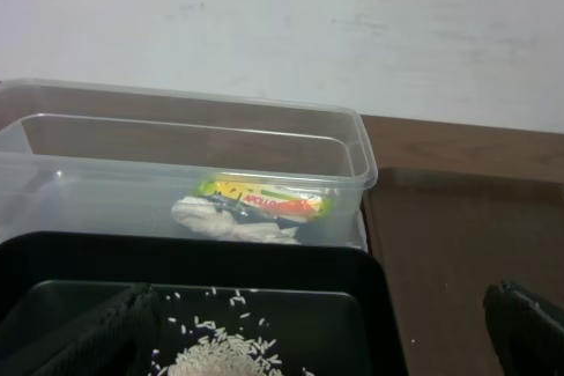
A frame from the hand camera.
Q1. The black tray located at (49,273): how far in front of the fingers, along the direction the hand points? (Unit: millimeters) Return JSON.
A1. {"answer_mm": 144}

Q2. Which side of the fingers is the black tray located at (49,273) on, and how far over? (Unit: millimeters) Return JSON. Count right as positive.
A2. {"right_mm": -204}

